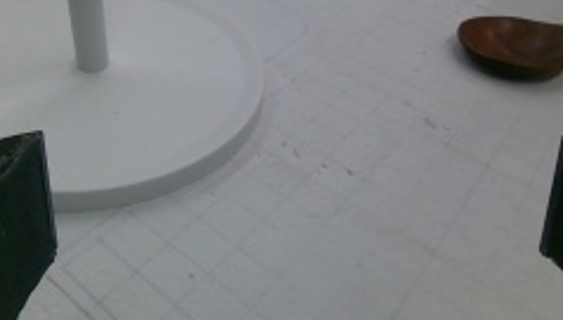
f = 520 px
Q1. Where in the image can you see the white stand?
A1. (81, 86)

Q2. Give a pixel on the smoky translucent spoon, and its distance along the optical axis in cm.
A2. Not in frame

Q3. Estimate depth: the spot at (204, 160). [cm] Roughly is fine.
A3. 26 centimeters

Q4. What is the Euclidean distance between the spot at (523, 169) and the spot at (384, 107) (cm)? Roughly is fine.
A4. 9 centimeters

